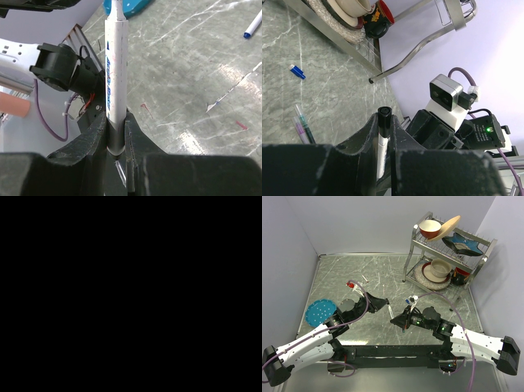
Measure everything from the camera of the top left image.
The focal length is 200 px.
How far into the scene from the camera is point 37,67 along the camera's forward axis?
38.5 cm

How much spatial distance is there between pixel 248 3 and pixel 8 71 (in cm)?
70.2

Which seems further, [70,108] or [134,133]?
[70,108]

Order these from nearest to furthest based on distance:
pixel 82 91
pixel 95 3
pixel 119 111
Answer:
1. pixel 119 111
2. pixel 82 91
3. pixel 95 3

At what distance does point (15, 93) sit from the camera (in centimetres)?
73.9

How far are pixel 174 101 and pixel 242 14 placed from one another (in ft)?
0.58

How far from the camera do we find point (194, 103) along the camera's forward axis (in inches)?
12.92

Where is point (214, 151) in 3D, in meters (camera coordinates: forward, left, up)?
(0.286, -0.115, -0.075)

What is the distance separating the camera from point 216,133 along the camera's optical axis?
29.2 cm

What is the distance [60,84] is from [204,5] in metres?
0.32

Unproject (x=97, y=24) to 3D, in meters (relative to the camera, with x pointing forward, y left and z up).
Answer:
(0.606, 0.100, 0.223)

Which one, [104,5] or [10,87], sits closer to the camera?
[104,5]

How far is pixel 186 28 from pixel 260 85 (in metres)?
0.17

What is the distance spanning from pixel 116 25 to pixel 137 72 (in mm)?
330

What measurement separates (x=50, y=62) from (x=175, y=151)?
28.2 centimetres

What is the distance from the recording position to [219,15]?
35.2 centimetres

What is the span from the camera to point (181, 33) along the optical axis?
39.0 cm

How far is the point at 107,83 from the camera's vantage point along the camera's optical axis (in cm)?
12.0

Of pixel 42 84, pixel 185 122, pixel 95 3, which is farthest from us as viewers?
pixel 42 84

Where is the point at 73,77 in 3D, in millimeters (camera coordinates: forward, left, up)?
(444, 126, 45)

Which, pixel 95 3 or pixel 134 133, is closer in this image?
pixel 134 133

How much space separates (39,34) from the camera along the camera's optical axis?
656 mm

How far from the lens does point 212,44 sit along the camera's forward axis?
342 millimetres
